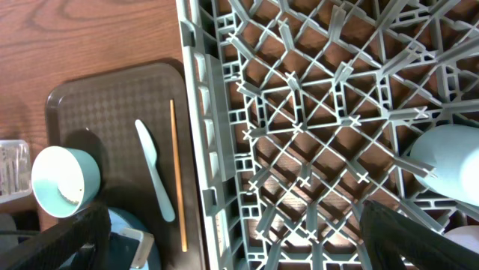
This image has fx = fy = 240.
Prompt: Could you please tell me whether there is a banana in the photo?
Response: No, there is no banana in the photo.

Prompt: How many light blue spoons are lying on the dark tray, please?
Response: One spoon.

Prompt: tool tip to the spot located at 156,180, distance please
Tell me briefly.
Response: Approximately 0.324 m.

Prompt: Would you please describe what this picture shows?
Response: A wooden surface holds a dark tray with a light blue spoon, a thin wooden stick and a pale round cup-like item, next to a white rack with a criss-cross lattice, with dark gripper parts at the lower edges.

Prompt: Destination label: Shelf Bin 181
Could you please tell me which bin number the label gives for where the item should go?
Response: The item should go in bin 181.

